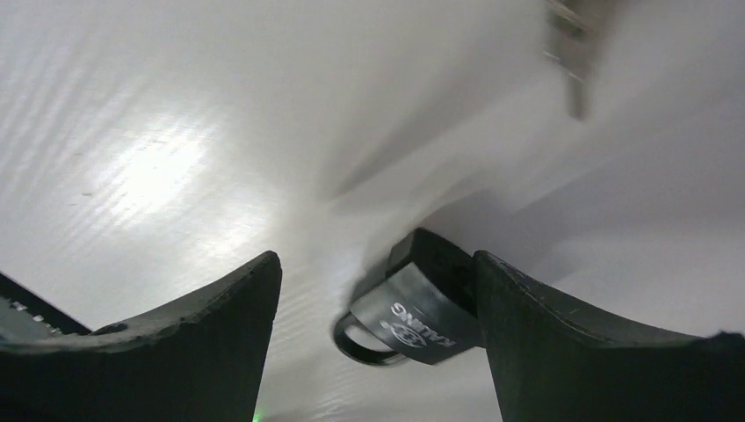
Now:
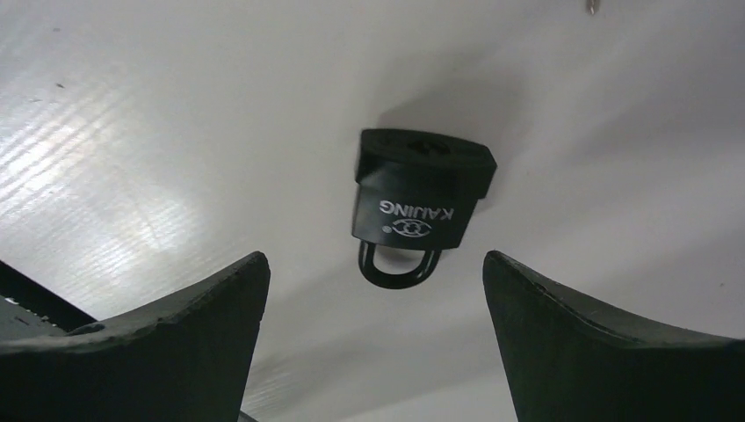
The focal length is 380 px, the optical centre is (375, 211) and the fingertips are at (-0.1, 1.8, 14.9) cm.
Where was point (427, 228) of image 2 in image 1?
[421, 343]
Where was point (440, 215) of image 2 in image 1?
[440, 341]
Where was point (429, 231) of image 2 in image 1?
[421, 346]
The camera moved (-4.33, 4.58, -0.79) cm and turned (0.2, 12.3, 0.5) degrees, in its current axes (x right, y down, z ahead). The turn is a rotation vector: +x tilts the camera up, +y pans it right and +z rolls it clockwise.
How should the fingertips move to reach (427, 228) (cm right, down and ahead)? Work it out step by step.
In image 1: (421, 343)
Lens distortion: small
Without the rotation = (421, 343) rotated by (-0.2, -12.3, -0.5) degrees = (340, 344)
Parallax in y = 344 - 228 = 116 px
Pixels from centre = 344 - 211 = 133 px
Depth = (focal length * move down - pixels from centre * move ahead) / parallax = (380 * 4.58 - 133 * (-0.79)) / 116 = (1740.4 - (-105.07)) / 116 = 1845.47 / 116 = 15.9 cm
Right of the camera = (x - centre x) * depth / focal length = (427 - 375) * 15.9 / 380 = 2.2 cm
Down from the camera = (y - centre y) * depth / focal length = (228 - 211) * 15.9 / 380 = 0.7 cm
From the fingertips = (right, down, depth) - fingertips = (2.2, 0.7, 15.9) - (-0.1, 1.8, 14.9) = (2.3, -1.1, 1.0) cm
Would closing now pinch that exact spot? maybe
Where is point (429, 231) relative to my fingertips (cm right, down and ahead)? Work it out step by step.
In image 1: (421, 346)
Lens distortion: small
Without the rotation = (421, 346) rotated by (-0.2, -12.3, -0.5) degrees = (340, 347)
Parallax in y = 347 - 231 = 116 px
Pixels from centre = 347 - 211 = 136 px
Depth = (focal length * move down - pixels from centre * move ahead) / parallax = (380 * 4.58 - 136 * (-0.79)) / 116 = (1740.4 - (-107.44)) / 116 = 1847.84 / 116 = 15.9 cm
Right of the camera = (x - centre x) * depth / focal length = (429 - 375) * 15.9 / 380 = 2.3 cm
Down from the camera = (y - centre y) * depth / focal length = (231 - 211) * 15.9 / 380 = 0.8 cm
From the fingertips = (right, down, depth) - fingertips = (2.3, 0.8, 15.9) - (-0.1, 1.8, 14.9) = (2.4, -1.0, 1.0) cm
Would closing now pinch that exact spot? maybe
